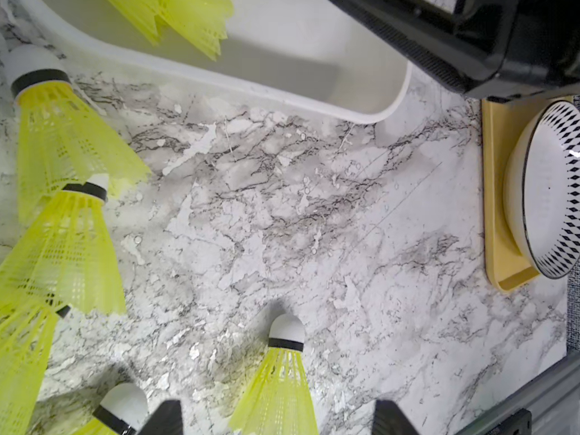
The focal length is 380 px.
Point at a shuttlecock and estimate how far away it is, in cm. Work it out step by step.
Pixel: (70, 147)
Opposite edges: (43, 48), (81, 182)
Size in the image = √((81 - 43)² + (182 - 48)²) = 139 px
True size ≈ 6.4 cm
Distance from the camera = focal length × true size / size in the image = 380 × 6.4 / 139 = 17.5 cm
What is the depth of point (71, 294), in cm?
17.2
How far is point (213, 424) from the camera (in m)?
0.27
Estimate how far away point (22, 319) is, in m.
0.17
